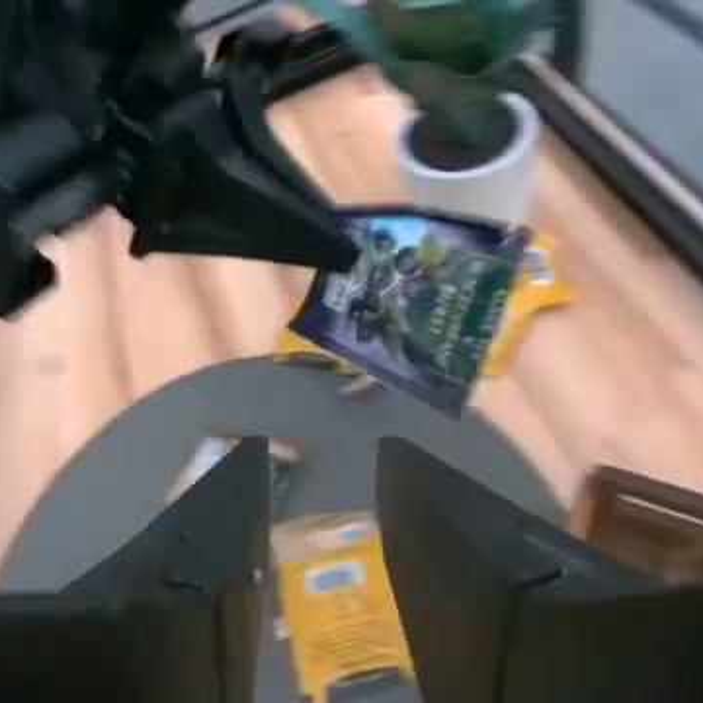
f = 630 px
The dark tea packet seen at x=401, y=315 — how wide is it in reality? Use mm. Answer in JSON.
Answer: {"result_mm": 54}
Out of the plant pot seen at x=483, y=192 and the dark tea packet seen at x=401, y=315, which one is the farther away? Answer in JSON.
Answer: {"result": "plant pot"}
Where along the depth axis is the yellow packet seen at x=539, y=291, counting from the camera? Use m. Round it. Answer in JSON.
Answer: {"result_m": 0.42}
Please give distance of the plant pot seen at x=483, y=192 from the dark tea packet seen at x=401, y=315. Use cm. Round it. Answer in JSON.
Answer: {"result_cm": 24}
